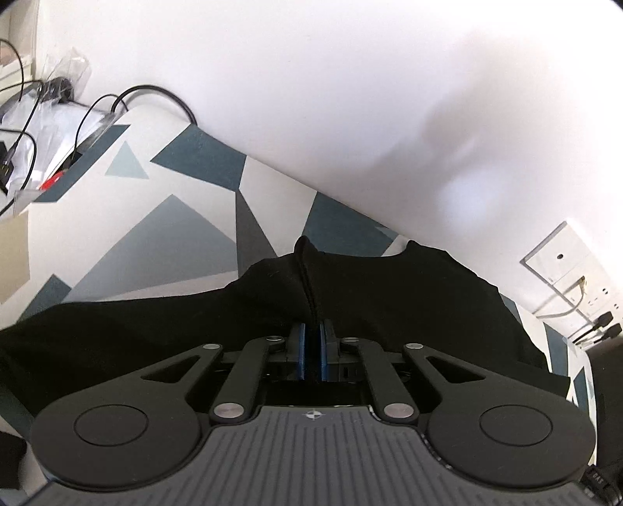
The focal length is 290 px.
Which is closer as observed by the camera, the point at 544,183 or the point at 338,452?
the point at 338,452

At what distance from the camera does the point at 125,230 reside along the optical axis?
218mm

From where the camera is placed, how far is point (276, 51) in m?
0.245

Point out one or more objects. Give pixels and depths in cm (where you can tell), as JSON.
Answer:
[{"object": "patterned desk", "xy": [163, 230], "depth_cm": 23.2}, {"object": "black garment", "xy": [409, 304]}]

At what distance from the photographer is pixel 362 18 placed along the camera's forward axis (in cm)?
20.5

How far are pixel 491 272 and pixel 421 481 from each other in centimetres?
41.6

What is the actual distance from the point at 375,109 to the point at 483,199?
0.553 feet

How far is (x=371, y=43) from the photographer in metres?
0.221

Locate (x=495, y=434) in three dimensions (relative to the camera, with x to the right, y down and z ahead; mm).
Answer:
(39, 39, 44)

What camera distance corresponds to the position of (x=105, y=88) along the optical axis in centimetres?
28.8

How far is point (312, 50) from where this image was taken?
0.238 m

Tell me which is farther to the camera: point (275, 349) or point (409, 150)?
point (409, 150)

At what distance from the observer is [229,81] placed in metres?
0.276

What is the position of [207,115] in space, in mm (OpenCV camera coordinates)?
(-129, -170, 308)

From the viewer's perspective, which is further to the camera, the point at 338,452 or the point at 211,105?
the point at 211,105

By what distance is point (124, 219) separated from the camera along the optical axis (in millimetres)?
222

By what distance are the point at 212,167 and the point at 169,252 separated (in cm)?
12.2

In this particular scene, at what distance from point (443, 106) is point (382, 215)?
0.157 m
